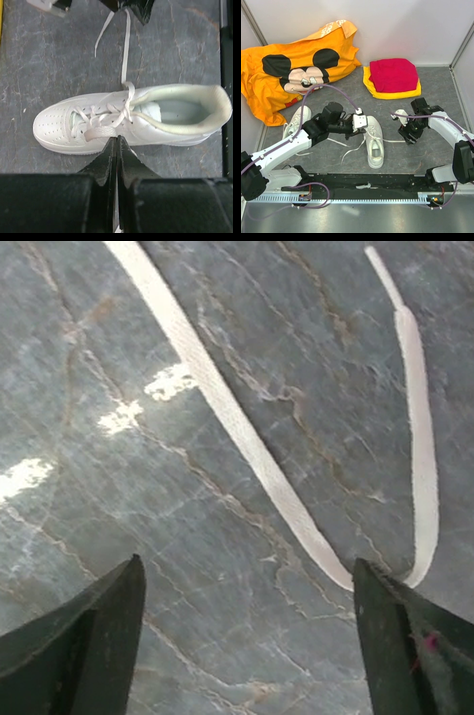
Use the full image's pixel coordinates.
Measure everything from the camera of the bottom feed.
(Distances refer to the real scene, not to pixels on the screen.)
Kindly provide the distance between the spot at (x=239, y=392) and the spot at (x=169, y=394). 2.3 cm
Find the distance between the spot at (x=204, y=342) and the camera. 16.3 cm
Which of the two, the spot at (x=459, y=251) or the spot at (x=169, y=394), is further from the camera? The spot at (x=169, y=394)
Give me the direct distance from the spot at (x=56, y=283) to the spot at (x=204, y=334). 4.6 cm
Is the camera more than 40 cm away from the spot at (x=239, y=392)? Answer yes or no. No
